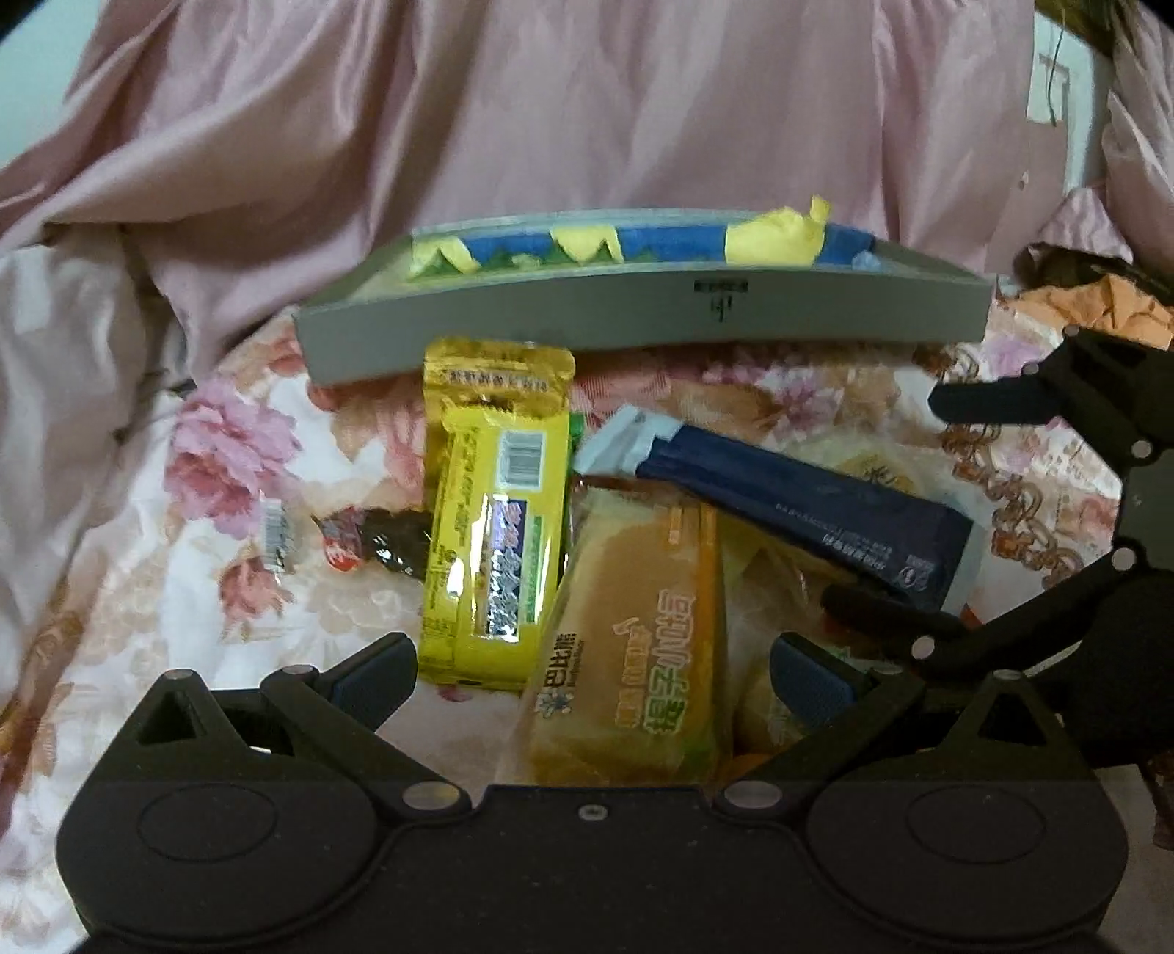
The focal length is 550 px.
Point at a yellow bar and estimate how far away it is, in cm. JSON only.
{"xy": [500, 529], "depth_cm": 19.8}
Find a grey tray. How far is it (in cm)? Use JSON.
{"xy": [514, 335], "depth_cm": 21.2}
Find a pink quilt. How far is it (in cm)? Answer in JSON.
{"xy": [588, 111], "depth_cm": 43.0}
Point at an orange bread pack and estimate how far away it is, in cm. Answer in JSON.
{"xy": [632, 646], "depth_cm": 14.1}
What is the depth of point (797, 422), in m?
0.27
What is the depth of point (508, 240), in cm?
39.8
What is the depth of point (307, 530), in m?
0.24
